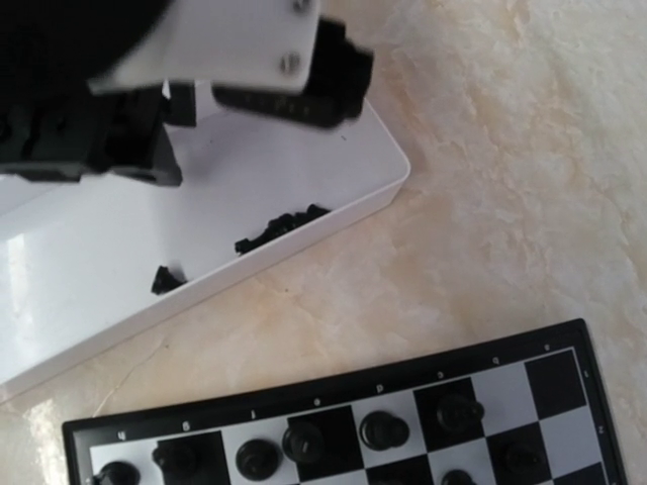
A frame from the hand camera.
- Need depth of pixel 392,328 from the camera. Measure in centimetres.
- The camera is 27.4 cm from pixel 392,328.
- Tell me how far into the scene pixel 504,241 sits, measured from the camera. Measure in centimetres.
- 29.8 cm from the camera.
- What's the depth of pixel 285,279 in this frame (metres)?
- It's roughly 0.278 m from the lens.
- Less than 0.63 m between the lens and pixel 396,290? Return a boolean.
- True
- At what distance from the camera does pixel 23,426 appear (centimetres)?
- It's roughly 23.8 cm from the lens.
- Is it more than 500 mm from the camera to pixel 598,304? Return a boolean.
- False
